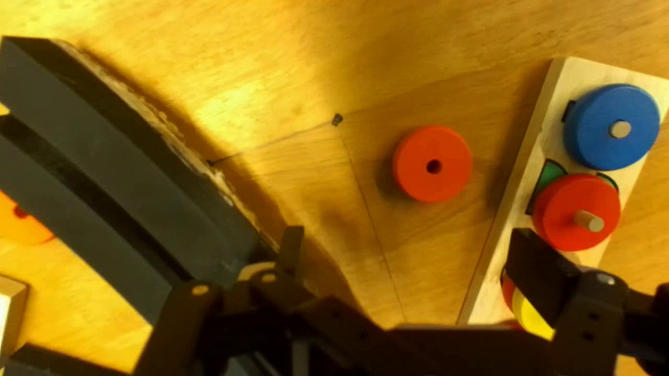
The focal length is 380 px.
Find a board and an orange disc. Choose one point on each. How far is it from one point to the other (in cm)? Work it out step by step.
Board: pixel (577, 74), depth ≈ 16.6 cm
Orange disc: pixel (433, 162), depth ≈ 18.1 cm
Offset across the image ≈ 6.9 cm
Depth offset = 18.1 - 16.6 = 1.5 cm
Distance = √(offset across the image² + depth offset²) = √(6.9² + 1.5²) = 7.1 cm
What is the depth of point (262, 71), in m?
0.177
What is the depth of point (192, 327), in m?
0.092
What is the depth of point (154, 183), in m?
0.150
